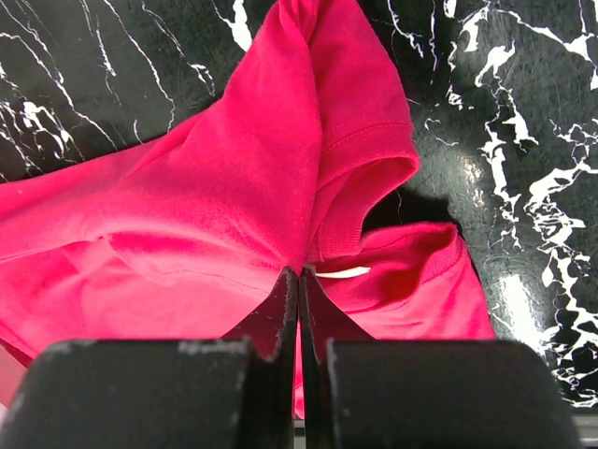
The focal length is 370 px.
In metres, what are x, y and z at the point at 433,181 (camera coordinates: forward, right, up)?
(0.225, 0.080, 0.029)

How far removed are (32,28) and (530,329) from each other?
405 mm

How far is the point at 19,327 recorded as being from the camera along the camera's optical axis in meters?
0.473

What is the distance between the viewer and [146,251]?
0.243 m

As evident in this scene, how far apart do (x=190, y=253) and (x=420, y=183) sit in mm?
149

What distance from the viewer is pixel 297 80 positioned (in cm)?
18.1

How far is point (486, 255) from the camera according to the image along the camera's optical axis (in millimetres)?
242

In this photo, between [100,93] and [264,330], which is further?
[100,93]

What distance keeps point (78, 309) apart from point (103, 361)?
451 millimetres

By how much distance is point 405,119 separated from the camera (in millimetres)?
180

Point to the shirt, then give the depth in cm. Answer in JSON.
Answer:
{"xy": [234, 187], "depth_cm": 18.9}

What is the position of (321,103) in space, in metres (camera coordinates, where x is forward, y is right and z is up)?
(0.189, 0.010, 0.065)

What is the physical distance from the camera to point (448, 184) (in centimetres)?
22.3

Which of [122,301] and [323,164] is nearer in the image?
[323,164]

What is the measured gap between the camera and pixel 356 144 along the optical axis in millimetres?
182

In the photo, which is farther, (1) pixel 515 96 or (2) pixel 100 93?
(2) pixel 100 93

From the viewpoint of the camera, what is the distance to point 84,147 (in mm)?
285

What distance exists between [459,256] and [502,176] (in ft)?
0.181
